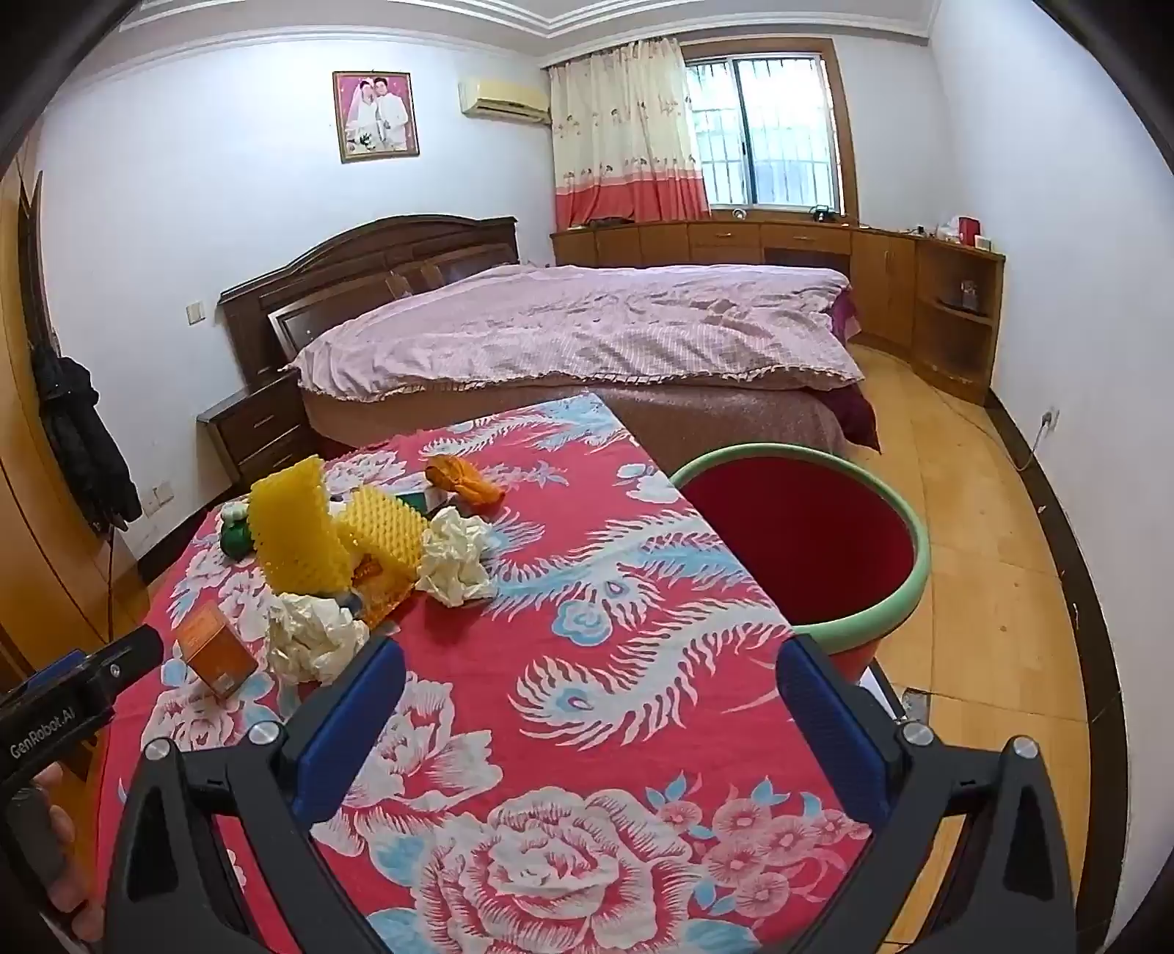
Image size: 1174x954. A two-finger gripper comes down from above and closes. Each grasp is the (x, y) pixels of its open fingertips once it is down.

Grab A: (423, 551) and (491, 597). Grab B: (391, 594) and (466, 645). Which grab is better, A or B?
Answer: A

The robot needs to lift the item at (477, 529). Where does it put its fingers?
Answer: [[411, 580], [496, 562]]

